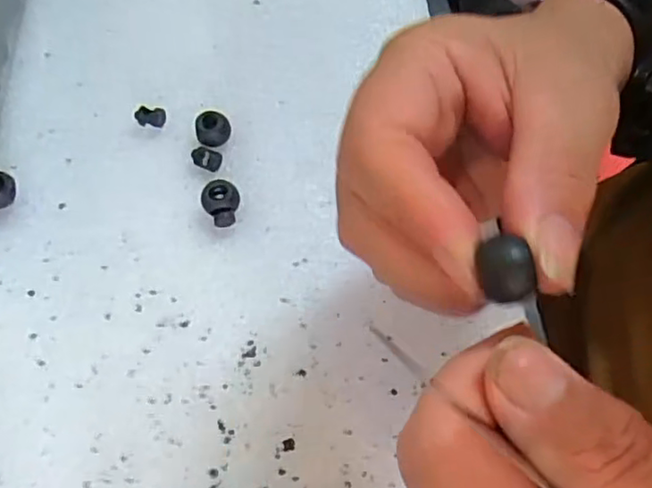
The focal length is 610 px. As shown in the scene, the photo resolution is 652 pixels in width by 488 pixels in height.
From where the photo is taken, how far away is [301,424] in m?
0.233

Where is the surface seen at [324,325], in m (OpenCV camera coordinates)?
(0.000, 0.033, 0.247)

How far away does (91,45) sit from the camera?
0.307 meters

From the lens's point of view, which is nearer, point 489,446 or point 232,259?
point 489,446

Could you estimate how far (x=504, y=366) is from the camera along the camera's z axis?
0.414 ft

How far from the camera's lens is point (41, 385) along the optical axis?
0.244 m

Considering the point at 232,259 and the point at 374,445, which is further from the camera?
the point at 232,259

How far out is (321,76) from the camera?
0.299m

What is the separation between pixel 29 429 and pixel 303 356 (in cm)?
10.3

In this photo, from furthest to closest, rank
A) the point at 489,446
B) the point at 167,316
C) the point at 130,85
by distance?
the point at 130,85
the point at 167,316
the point at 489,446

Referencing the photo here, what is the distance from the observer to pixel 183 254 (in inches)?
10.34

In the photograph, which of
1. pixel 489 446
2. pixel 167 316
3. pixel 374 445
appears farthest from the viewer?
pixel 167 316

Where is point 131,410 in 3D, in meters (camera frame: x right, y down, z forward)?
(-0.073, 0.063, 0.238)

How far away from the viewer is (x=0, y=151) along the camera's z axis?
283 mm

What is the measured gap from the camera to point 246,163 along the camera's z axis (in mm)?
279

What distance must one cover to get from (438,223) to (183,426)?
145 mm

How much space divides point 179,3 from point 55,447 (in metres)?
0.213

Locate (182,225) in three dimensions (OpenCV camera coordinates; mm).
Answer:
(-61, -8, 268)

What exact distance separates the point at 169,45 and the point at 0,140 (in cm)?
8.7

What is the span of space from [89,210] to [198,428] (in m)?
0.106

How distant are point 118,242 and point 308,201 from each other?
0.081m

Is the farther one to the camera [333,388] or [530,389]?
[333,388]

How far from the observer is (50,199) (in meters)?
0.276
